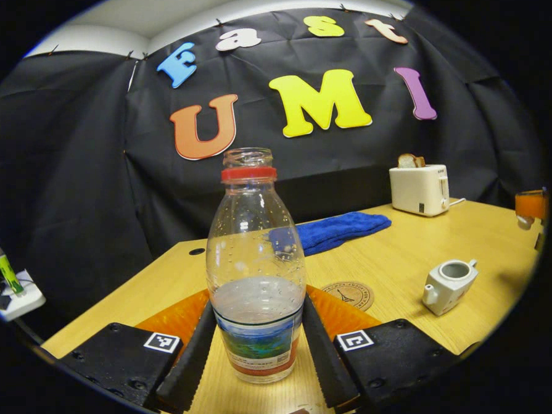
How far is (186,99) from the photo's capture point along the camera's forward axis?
0.62 meters

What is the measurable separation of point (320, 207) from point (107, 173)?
80.4 cm

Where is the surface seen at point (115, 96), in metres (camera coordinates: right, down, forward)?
(-0.739, -0.599, 0.546)

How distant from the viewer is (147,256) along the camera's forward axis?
0.64m

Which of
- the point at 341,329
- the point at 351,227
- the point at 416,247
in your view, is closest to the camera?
the point at 341,329

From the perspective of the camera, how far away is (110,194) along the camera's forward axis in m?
0.54

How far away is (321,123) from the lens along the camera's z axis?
578 millimetres

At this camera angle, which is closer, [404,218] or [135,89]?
[404,218]

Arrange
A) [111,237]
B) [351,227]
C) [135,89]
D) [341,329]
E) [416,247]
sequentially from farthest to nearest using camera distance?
1. [135,89]
2. [111,237]
3. [351,227]
4. [416,247]
5. [341,329]

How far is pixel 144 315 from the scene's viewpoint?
0.21 metres

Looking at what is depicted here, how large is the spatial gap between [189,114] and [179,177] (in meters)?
0.28

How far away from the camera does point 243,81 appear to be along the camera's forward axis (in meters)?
0.59

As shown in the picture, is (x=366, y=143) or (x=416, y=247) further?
(x=366, y=143)

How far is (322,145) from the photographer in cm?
59.0

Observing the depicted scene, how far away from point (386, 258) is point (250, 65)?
0.82m

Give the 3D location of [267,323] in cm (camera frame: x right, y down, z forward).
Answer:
(-0.3, 6.5, 8.2)

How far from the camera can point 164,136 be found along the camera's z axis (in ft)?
2.10

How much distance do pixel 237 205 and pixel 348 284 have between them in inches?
8.99

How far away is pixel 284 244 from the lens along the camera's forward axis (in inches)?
3.53

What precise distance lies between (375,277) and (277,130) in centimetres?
55.0

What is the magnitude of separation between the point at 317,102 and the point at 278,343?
0.70 metres

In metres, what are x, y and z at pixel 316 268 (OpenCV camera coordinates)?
(0.071, 0.120, 0.324)
